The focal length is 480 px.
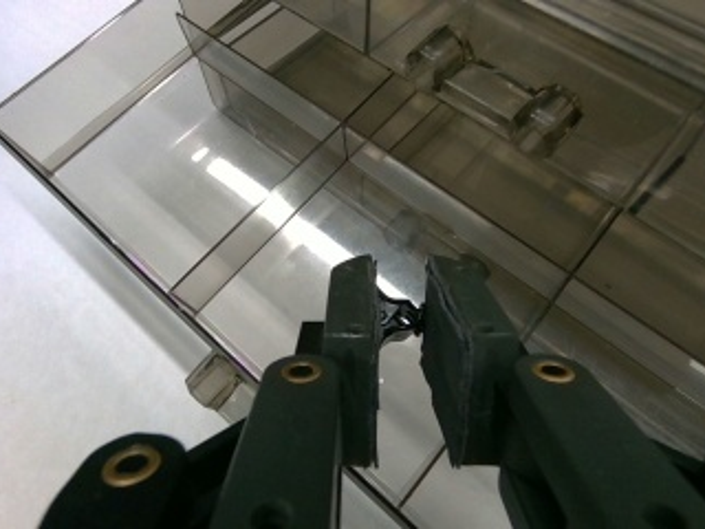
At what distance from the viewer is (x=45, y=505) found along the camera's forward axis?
0.142 meters

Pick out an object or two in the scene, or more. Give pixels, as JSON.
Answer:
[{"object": "small dark clip", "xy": [399, 320]}]

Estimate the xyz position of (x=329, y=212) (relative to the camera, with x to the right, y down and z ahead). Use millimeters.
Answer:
(-9, -20, 185)

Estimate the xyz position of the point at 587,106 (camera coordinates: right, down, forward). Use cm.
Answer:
(4.3, -2.9, 8.8)

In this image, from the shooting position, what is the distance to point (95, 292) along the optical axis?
0.565 ft

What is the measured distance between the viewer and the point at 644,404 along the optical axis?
5.73 inches

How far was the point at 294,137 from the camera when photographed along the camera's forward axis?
0.567ft

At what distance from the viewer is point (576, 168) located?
9.9 centimetres

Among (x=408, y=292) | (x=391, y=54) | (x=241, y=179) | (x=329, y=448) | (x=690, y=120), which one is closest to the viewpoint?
(x=329, y=448)

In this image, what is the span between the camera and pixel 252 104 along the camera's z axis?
0.174 meters

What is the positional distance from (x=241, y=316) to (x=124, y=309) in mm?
42

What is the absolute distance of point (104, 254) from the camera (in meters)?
0.179

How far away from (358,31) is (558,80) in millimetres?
51

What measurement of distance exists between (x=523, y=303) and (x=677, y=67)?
8.6 cm

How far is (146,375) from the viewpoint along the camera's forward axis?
15.8 cm

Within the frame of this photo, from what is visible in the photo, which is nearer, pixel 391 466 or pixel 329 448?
pixel 329 448

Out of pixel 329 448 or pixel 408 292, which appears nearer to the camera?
pixel 329 448

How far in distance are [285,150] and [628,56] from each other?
13.3 centimetres
